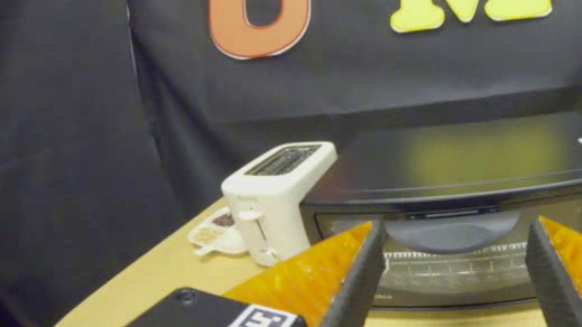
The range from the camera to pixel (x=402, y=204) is 278 mm.
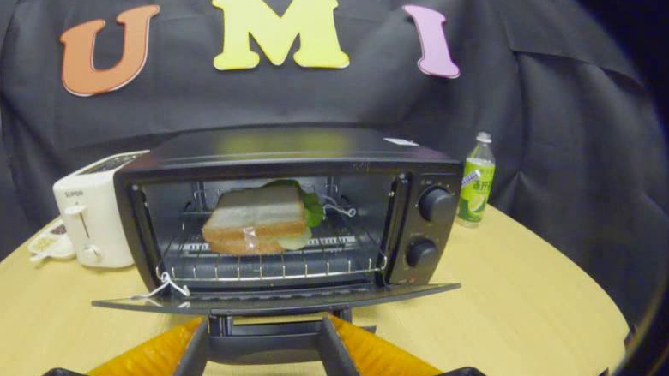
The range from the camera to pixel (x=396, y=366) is 88 mm.
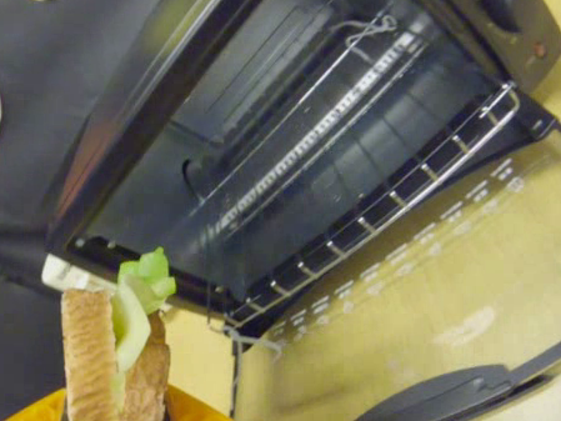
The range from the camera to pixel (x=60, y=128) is 626 mm.
